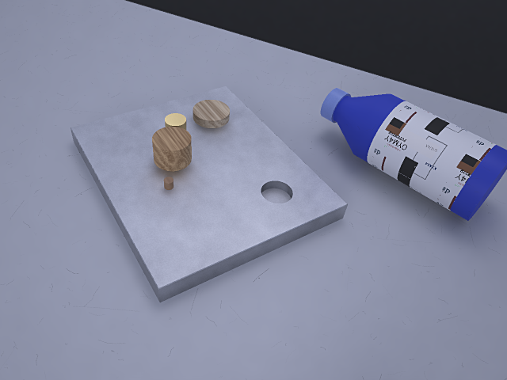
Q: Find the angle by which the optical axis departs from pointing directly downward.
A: Approx. 46 deg
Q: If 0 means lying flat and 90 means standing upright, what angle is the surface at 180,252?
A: Approx. 0 deg
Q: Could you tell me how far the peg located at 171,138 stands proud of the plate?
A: Approx. 2.2 centimetres
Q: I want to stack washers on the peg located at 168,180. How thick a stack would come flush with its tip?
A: Approx. 0.7 centimetres
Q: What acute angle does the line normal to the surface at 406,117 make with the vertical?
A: Approx. 19 deg
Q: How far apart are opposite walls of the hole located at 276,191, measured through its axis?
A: Approx. 2.6 centimetres
